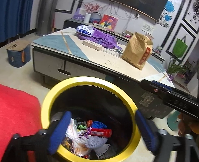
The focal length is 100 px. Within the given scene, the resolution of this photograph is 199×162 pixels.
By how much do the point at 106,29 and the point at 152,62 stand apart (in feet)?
3.339

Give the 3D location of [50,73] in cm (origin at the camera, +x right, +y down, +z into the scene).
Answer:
(-38.8, -6.6, 72.4)

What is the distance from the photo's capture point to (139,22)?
160.1cm

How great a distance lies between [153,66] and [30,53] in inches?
61.40

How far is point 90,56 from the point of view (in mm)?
639

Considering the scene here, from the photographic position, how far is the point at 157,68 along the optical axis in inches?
37.11

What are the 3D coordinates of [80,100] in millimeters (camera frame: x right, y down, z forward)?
(-71, 70, 359)

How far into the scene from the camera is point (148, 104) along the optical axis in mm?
708

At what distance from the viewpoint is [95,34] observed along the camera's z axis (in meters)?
0.902

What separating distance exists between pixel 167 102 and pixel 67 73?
0.666 meters

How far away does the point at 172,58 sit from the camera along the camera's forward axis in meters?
1.774

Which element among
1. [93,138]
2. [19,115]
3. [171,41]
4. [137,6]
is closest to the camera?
[19,115]

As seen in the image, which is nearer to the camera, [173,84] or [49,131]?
[49,131]

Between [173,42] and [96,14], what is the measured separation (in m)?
1.696

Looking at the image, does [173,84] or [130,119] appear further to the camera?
[173,84]

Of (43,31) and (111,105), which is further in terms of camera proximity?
(43,31)

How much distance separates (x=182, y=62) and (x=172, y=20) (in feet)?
3.463

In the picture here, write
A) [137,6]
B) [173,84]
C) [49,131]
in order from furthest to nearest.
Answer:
[173,84]
[137,6]
[49,131]

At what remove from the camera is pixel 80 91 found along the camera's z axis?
0.331 metres

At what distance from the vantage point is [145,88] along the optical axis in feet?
0.570

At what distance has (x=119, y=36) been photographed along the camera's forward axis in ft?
4.943

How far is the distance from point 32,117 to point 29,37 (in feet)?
7.070

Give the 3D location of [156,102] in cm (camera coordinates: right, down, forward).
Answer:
(44.7, 16.2, 67.9)
